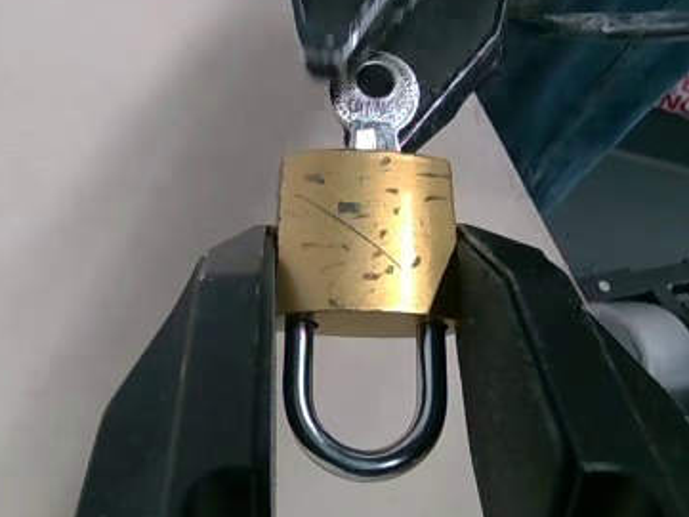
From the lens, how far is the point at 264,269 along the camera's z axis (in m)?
0.084

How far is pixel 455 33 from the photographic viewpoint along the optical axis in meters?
0.104

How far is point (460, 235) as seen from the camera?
0.322ft

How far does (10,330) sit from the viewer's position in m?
0.216

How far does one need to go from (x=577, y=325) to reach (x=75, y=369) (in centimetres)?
17.1

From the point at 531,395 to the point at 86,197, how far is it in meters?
0.211

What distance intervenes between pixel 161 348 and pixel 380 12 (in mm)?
46

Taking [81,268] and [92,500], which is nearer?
[92,500]

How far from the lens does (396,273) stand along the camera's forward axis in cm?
9.2

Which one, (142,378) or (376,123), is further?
(376,123)

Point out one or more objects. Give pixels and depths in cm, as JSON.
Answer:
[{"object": "brass padlock", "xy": [363, 233], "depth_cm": 9.2}]

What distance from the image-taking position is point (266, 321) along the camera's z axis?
0.250 ft

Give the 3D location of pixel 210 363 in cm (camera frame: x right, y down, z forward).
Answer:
(-1.3, 1.0, 7.1)

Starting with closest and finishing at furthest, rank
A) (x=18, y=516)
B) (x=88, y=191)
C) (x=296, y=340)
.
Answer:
(x=296, y=340) < (x=18, y=516) < (x=88, y=191)

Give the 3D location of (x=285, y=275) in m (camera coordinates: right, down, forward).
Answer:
(-0.007, 0.002, 0.093)

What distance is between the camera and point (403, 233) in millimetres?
94

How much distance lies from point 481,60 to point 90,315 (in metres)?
0.158

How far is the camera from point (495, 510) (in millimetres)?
81
